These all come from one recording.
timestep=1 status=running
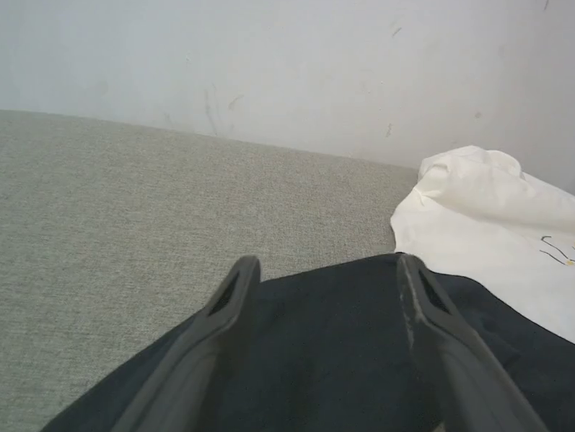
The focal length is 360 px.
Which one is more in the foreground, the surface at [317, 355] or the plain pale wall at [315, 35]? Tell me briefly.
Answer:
The surface at [317, 355], by the look of it.
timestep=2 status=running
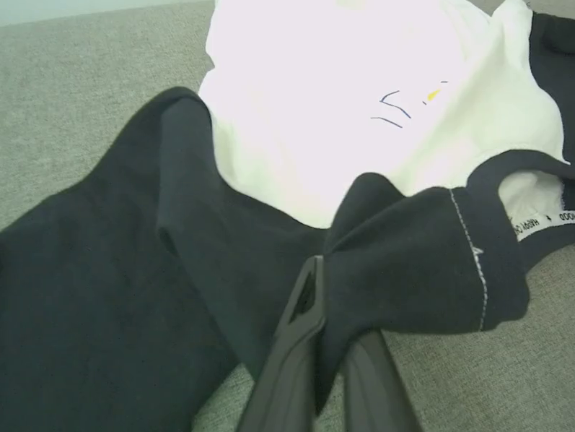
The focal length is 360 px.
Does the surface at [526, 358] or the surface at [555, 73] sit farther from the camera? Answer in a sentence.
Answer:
My answer is the surface at [555, 73].
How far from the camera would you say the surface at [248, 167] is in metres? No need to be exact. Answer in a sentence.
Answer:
The surface at [248, 167] sits about 0.19 metres away.
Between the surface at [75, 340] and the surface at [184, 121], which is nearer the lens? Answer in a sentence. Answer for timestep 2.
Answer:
That's the surface at [75, 340].
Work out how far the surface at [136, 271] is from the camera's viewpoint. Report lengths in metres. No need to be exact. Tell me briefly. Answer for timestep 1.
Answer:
Close to 0.22 metres.
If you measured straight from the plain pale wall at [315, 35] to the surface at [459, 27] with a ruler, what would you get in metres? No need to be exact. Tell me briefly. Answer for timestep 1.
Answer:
About 0.19 metres apart.
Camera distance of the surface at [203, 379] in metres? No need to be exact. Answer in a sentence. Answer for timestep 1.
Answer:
The depth is 0.07 metres.
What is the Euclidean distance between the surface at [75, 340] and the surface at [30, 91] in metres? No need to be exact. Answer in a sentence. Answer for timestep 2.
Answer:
I'd say 0.17 metres.
